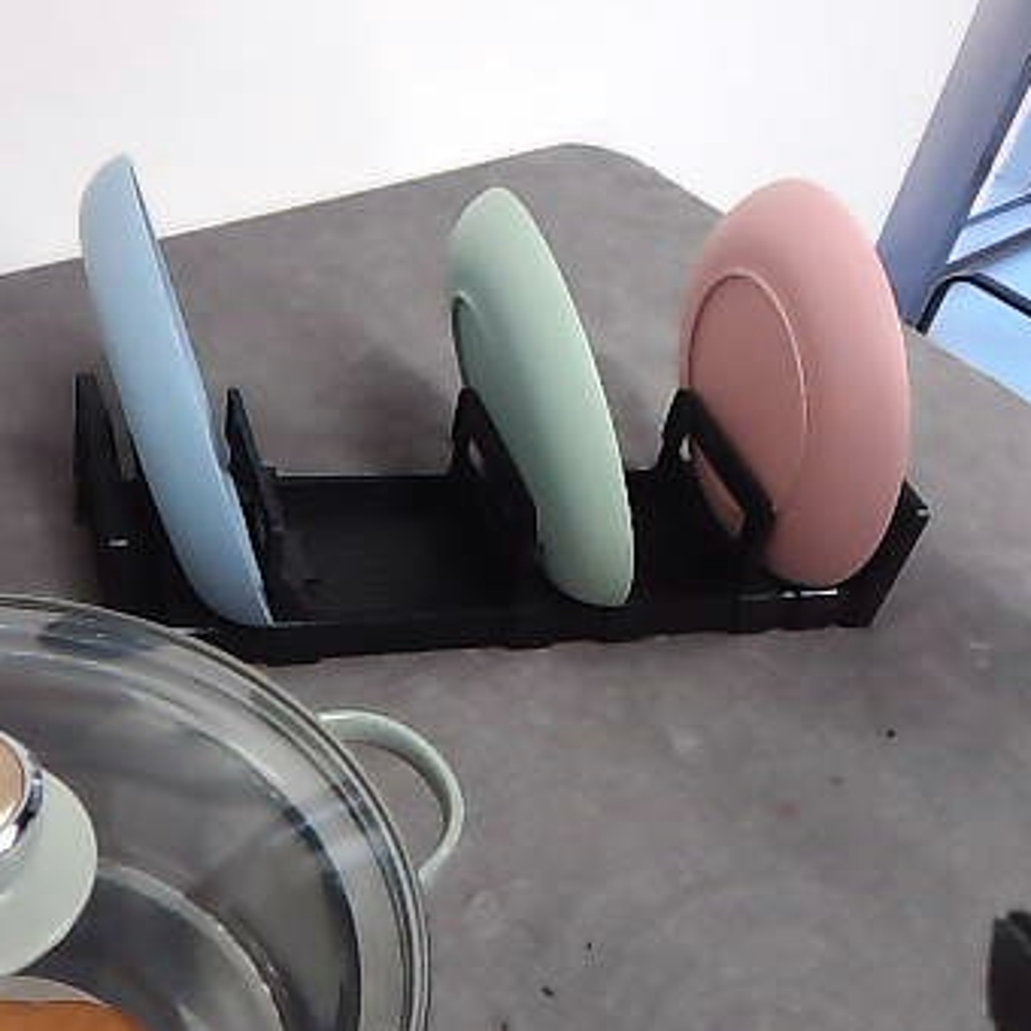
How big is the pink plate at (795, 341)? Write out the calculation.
Real size ≈ 17.3 cm
Edge pixels: (731, 213), (882, 538)
Size in the image = √((882 - 731)² + (538 - 213)²) = 358 px
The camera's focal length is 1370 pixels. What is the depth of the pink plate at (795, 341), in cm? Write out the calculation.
Distance = focal length · real size / size in the image = 1370 · 17.3 / 358 = 66.2 cm
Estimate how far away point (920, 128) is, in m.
1.717
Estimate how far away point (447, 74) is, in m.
1.007
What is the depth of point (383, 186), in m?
1.028
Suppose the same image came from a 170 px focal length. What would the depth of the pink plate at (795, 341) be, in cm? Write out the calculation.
Distance = focal length · real size / size in the image = 170 · 17.3 / 358 = 8.2 cm
